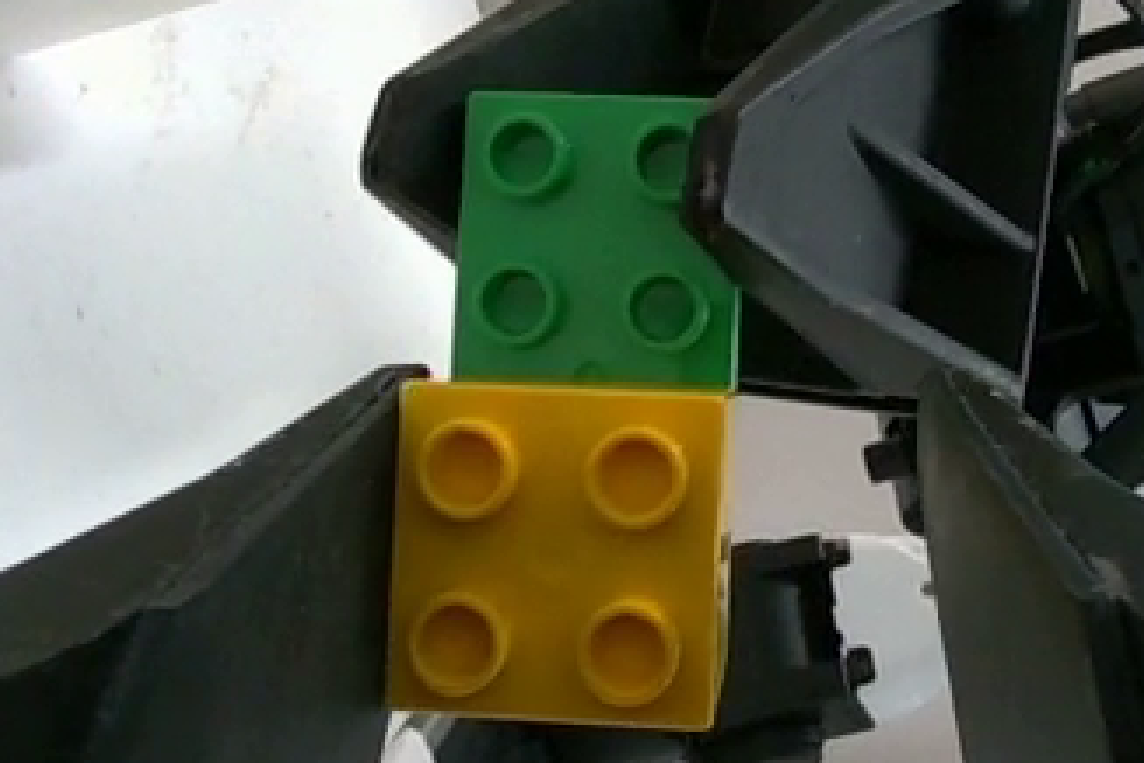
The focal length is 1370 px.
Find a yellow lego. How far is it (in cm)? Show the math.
Position in the image: (558, 523)
Endpoints: (552, 720), (568, 385)
Size in the image = sqrt((568 - 552)**2 + (720 - 385)**2) = 335 px
Real size ~ 3.1 cm
Depth = focal length * real size / size in the image = 1370 * 3.1 / 335 = 12.7 cm
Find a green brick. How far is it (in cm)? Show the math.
Position in the image: (582, 281)
Endpoints: (459, 235), (697, 244)
Size in the image = sqrt((697 - 459)**2 + (244 - 235)**2) = 238 px
Real size ~ 2.6 cm
Depth = focal length * real size / size in the image = 1370 * 2.6 / 238 = 15.0 cm
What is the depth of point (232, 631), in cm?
8.8
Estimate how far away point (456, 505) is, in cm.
12.9
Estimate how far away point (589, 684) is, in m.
0.13
